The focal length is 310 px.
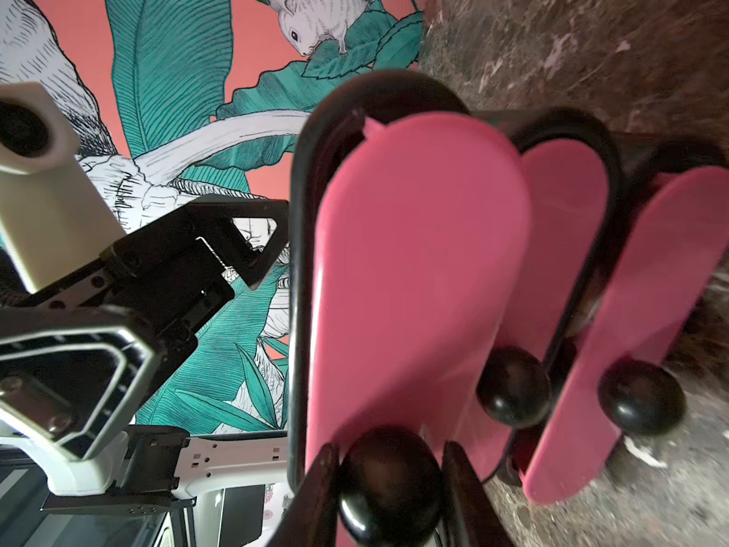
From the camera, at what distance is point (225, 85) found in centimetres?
59.8

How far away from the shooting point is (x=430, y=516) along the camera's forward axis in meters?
0.077

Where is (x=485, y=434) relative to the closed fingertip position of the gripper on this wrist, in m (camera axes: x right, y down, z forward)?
(0.046, 0.013, 0.037)

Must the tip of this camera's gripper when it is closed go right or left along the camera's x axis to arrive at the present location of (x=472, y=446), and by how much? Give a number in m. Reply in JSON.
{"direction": "right", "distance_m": 0.040}

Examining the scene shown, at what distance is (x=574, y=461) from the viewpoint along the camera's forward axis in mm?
145

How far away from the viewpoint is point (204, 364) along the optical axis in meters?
0.740

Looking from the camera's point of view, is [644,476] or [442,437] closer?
[442,437]

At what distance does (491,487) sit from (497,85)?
37.2 cm

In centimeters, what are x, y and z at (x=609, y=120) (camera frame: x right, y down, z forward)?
(15.5, -9.0, 18.4)

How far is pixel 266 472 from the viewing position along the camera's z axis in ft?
1.411

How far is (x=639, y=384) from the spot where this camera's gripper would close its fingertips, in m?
0.109

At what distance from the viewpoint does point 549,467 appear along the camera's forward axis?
0.471 ft

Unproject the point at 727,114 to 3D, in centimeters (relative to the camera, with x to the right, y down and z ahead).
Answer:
(16.4, -6.7, 12.8)

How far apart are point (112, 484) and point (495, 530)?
1.586 feet

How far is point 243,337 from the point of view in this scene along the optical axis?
73.4cm

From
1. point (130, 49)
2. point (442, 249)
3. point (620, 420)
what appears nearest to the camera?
point (442, 249)

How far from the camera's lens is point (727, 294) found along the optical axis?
0.123 metres

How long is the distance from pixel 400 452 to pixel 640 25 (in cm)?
24.9

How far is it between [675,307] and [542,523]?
0.626 feet

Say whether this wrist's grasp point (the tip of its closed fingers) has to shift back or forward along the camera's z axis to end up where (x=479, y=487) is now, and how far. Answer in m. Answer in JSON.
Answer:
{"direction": "back", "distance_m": 0.024}

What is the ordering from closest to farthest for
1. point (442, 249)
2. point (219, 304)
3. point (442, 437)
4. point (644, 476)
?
point (442, 249), point (442, 437), point (644, 476), point (219, 304)

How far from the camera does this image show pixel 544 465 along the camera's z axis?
0.142 m

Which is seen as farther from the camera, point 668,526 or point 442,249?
point 668,526

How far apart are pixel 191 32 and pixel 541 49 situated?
1.947 ft

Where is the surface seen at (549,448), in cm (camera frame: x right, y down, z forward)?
(8.9, 7.8, 13.8)

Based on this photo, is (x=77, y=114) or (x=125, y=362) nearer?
(x=125, y=362)

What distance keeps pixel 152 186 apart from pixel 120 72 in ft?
0.586
